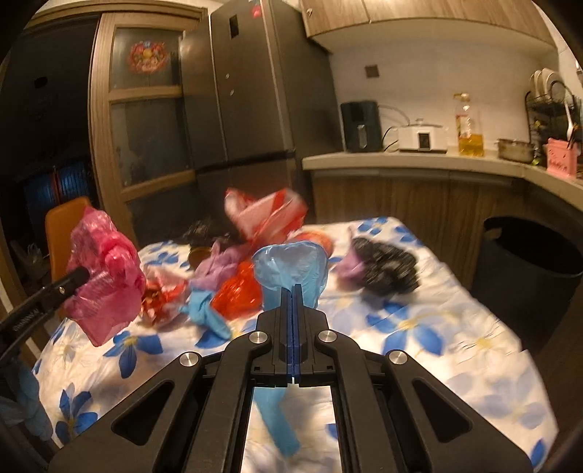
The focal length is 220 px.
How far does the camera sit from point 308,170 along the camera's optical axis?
40.46 inches

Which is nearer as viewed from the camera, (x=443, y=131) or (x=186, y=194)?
(x=443, y=131)

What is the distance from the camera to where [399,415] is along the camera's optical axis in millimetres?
46

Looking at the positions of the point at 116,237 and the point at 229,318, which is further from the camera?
the point at 229,318

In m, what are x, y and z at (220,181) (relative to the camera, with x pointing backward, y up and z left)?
(-1.172, 0.310, 0.378)

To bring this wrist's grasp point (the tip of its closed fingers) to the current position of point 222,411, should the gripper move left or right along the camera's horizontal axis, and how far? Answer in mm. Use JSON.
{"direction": "left", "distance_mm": 19}

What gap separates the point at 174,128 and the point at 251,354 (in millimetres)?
1535

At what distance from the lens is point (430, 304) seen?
241mm

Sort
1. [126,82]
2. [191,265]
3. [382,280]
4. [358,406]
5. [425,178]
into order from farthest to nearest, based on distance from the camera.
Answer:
[126,82] → [425,178] → [191,265] → [382,280] → [358,406]

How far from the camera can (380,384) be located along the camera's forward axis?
0.211 ft

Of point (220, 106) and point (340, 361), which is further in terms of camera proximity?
point (220, 106)

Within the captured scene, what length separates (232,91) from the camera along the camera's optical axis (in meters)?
0.89

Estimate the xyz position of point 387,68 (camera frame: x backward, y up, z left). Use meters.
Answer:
(-1.009, 1.056, -0.610)

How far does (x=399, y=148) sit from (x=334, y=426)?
1.17m

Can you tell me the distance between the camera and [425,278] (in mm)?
299

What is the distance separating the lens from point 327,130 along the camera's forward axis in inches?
46.30

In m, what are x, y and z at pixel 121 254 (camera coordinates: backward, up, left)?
(-0.125, -0.011, 0.117)

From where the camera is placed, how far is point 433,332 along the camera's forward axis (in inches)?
7.96

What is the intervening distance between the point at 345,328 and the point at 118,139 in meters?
1.36

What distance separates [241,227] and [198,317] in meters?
0.13

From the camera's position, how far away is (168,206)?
123.4 centimetres

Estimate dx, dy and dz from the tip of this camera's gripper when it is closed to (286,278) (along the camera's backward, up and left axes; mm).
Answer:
(-2, 13, 3)

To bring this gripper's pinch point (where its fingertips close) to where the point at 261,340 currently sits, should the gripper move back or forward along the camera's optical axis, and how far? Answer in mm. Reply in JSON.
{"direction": "back", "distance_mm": 52}

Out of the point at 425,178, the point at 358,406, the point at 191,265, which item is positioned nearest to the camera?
the point at 358,406

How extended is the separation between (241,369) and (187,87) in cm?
150.7

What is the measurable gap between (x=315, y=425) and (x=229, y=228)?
324 millimetres

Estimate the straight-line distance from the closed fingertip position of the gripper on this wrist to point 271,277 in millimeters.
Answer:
18
